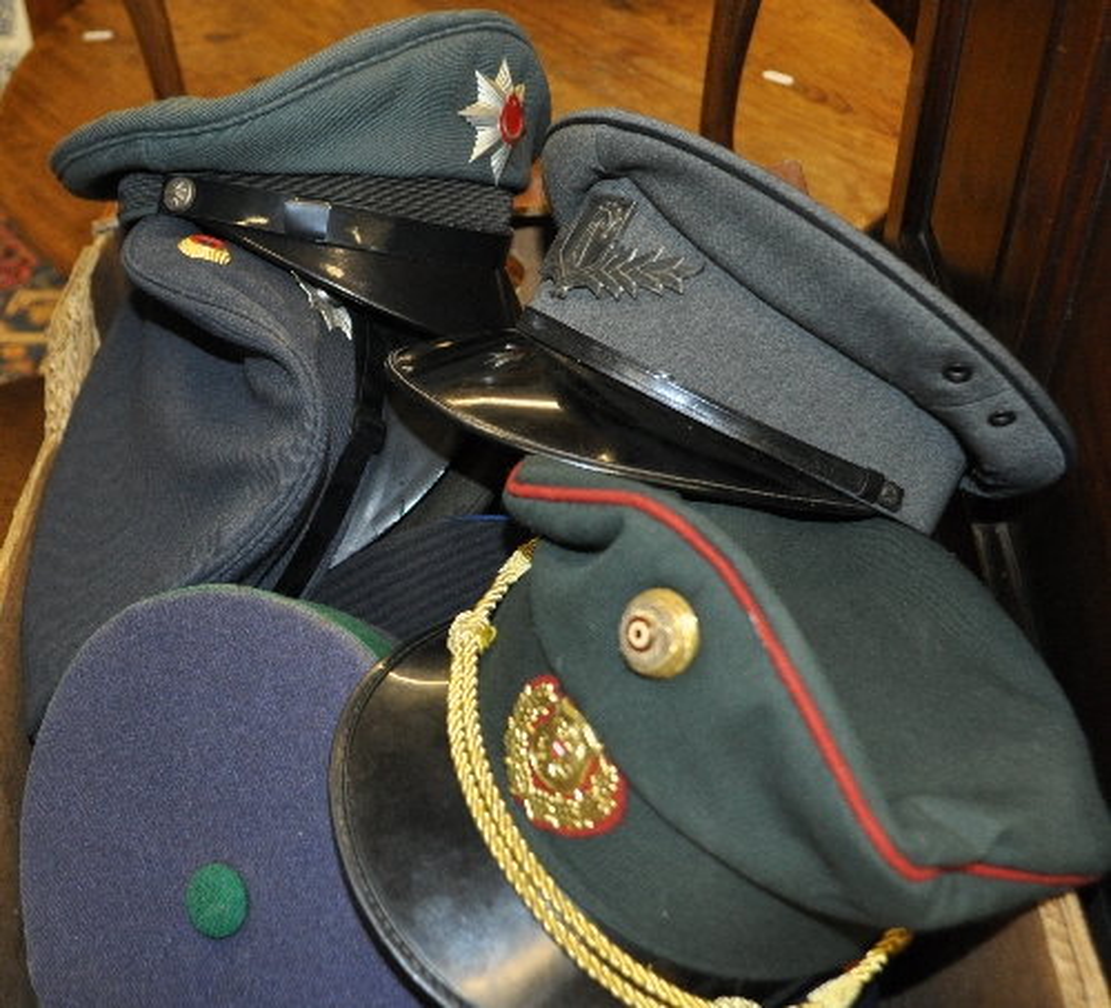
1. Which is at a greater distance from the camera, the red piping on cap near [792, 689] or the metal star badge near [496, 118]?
The metal star badge.
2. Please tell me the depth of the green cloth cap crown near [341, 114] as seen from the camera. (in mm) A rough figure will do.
Approximately 830 mm.
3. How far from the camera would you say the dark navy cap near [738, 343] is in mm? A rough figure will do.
Approximately 691 mm.
